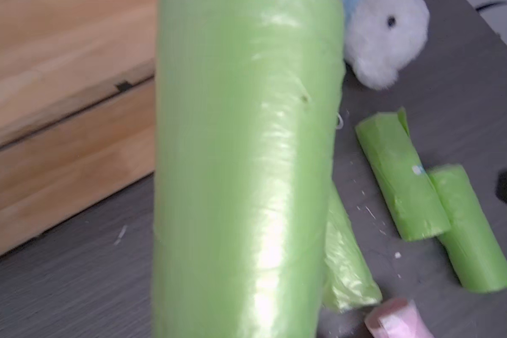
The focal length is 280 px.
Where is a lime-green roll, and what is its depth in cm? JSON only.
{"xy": [250, 68], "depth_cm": 5.6}
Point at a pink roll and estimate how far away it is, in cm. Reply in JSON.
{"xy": [394, 322], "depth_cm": 28.3}
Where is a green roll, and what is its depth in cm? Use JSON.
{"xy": [470, 243], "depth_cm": 32.0}
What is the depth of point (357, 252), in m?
0.30
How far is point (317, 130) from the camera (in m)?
0.06
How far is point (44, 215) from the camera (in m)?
0.32
